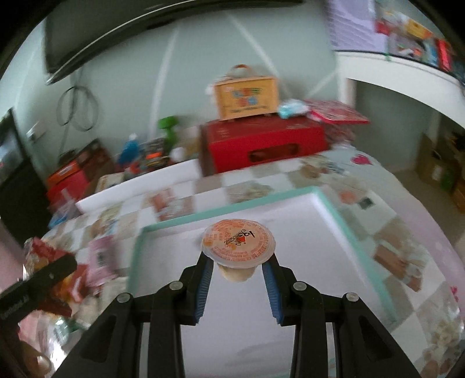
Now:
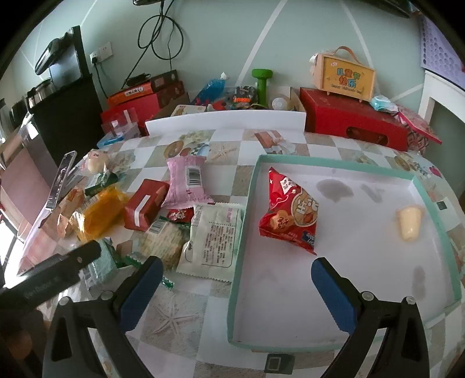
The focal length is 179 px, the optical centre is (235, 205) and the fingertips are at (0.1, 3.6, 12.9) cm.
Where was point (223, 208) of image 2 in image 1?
[118, 283]
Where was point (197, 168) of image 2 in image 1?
[102, 250]
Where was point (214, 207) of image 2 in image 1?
[113, 283]
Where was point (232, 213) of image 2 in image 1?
[123, 286]
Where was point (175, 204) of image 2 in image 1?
[93, 282]
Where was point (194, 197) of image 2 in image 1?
[103, 275]
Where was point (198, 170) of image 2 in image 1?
[103, 252]
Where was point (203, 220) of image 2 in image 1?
[106, 295]
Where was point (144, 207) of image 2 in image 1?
[78, 286]
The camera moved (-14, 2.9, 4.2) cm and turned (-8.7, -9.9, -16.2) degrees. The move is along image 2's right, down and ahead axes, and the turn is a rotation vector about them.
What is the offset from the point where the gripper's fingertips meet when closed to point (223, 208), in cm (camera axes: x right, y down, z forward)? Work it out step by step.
Match in image 1: (118, 283)
Lens distortion: too large to triangulate
Estimated depth ≈ 19.7 cm
Right of the camera = (x − centre x) × depth / focal length = (223 − 235) × 19.7 / 179 = -1.3 cm
Down from the camera = (y − centre y) × depth / focal length = (208 − 205) × 19.7 / 179 = 0.3 cm
Offset = (right, down, depth) − fingertips = (-1.3, 0.3, 19.7) − (0.1, 3.6, 12.9) = (-1.4, -3.3, 6.8) cm
Between the fingers? no
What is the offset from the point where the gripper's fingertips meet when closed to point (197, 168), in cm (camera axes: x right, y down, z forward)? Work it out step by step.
Match in image 1: (102, 250)
Lens distortion: too large to triangulate
Estimated depth ≈ 23.8 cm
Right of the camera ≈ -5.3 cm
Down from the camera ≈ -5.1 cm
Offset = (right, down, depth) − fingertips = (-5.3, -5.1, 23.8) − (0.1, 3.6, 12.9) = (-5.4, -8.7, 10.9) cm
Between the fingers? no
